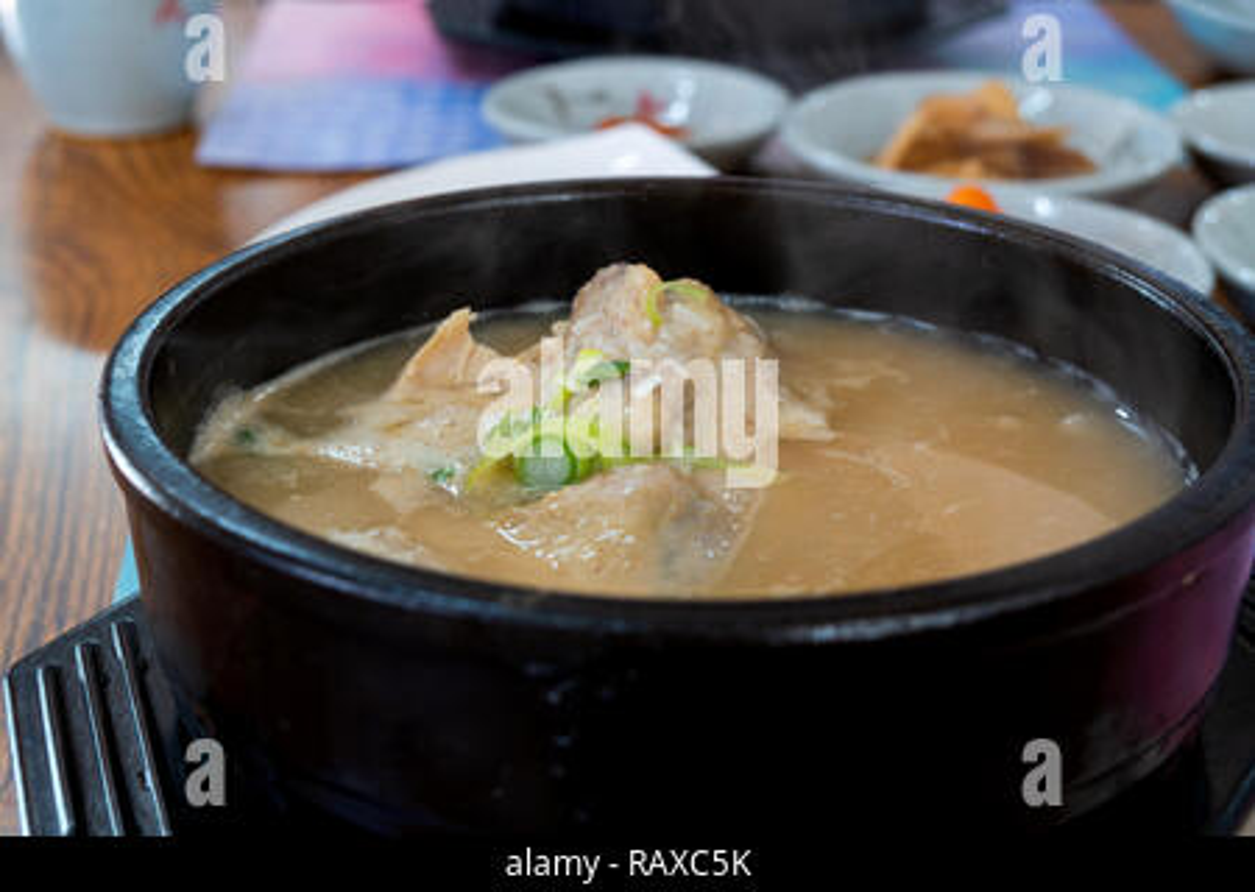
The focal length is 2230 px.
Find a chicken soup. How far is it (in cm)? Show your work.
Pixel: (662, 500)
Edges: (202, 441), (1181, 458)
Size in pixels = sqrt((1181 - 202)**2 + (458 - 441)**2) = 979 px
Physical size ~ 15.7 cm
Depth = focal length * physical size / size in pixels = 2230 * 15.7 / 979 = 35.8 cm
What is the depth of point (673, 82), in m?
0.656
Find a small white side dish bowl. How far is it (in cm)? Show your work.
Pixel: (896, 96)
Edges: (785, 121), (1181, 146)
Size in pixels = sqrt((1181 - 785)**2 + (146 - 121)**2) = 397 px
Physical size ~ 10.8 cm
Depth = focal length * physical size / size in pixels = 2230 * 10.8 / 397 = 60.7 cm
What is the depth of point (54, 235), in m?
0.551
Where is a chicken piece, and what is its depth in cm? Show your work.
Pixel: (389, 419)
Edges: (199, 458), (492, 394)
Size in pixels = sqrt((492 - 199)**2 + (458 - 394)**2) = 300 px
Physical size ~ 5.0 cm
Depth = focal length * physical size / size in pixels = 2230 * 5.0 / 300 = 37.2 cm
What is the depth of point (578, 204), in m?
0.398
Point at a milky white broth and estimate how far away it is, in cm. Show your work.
Pixel: (812, 528)
Edges: (202, 469), (1181, 461)
Size in pixels = sqrt((1181 - 202)**2 + (469 - 461)**2) = 979 px
Physical size ~ 15.7 cm
Depth = focal length * physical size / size in pixels = 2230 * 15.7 / 979 = 35.8 cm
